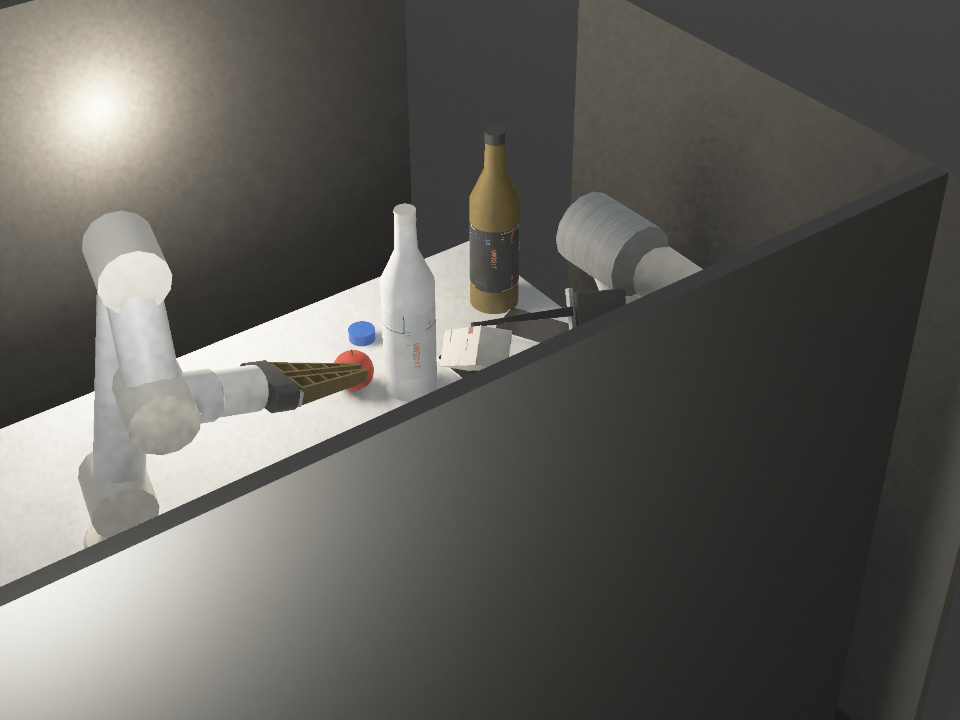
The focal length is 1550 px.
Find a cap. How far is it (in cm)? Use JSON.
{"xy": [361, 333], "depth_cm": 233.6}
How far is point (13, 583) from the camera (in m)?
1.201
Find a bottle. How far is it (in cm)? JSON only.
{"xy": [408, 314], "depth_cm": 214.2}
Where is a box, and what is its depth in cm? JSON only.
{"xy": [475, 347], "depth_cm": 180.8}
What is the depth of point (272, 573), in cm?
135.0
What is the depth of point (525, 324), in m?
2.370
